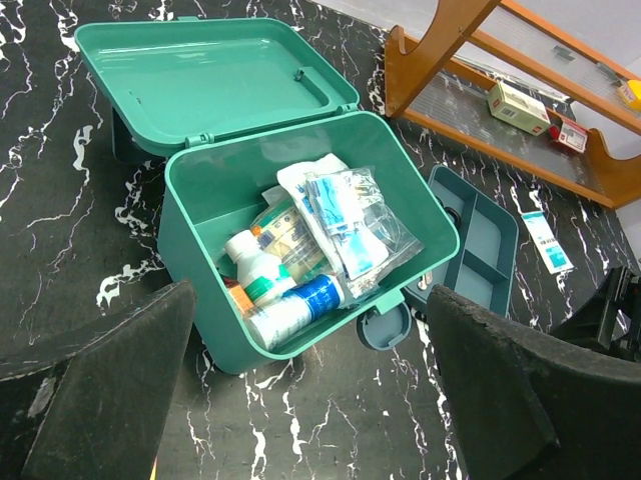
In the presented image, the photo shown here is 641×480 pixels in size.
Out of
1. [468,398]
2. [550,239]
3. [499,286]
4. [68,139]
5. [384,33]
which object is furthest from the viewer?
[384,33]

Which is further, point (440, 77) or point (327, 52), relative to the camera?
point (440, 77)

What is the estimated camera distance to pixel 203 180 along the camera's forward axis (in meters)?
0.31

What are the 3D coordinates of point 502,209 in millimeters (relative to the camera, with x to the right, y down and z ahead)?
(269, -47, 555)

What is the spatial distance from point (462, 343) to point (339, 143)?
31.0 centimetres

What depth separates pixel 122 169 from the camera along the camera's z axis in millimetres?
374

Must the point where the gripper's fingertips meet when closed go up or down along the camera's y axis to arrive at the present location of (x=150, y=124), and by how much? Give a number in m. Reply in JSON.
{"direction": "up", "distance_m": 0.108}

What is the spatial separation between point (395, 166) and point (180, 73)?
214 mm

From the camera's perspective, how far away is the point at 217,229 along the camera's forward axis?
38.7 cm

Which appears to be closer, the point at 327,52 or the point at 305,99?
the point at 305,99

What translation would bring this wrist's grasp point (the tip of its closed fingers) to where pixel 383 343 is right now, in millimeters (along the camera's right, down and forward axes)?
(55, 57, 147)

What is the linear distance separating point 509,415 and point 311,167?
32.1cm

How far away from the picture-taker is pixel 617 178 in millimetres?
720

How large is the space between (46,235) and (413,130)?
19.12 inches

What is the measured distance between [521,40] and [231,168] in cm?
44.0

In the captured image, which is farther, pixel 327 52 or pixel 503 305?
pixel 327 52

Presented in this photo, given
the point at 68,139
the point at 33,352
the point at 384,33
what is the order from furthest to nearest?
the point at 384,33
the point at 68,139
the point at 33,352

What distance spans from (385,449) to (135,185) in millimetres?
346

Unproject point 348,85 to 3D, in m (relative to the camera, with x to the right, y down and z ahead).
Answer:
(0.034, -0.155, 0.386)

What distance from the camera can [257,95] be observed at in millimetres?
373

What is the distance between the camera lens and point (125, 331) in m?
0.10

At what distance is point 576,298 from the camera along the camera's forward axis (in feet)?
1.93

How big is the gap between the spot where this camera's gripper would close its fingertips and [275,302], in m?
0.16

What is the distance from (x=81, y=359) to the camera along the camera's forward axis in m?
0.08

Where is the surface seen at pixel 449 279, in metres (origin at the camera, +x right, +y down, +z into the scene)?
(0.167, 0.045, 0.481)

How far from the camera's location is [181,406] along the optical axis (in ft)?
1.03

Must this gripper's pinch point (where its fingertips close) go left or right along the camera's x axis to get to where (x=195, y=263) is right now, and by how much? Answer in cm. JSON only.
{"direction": "left", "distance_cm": 7.7}
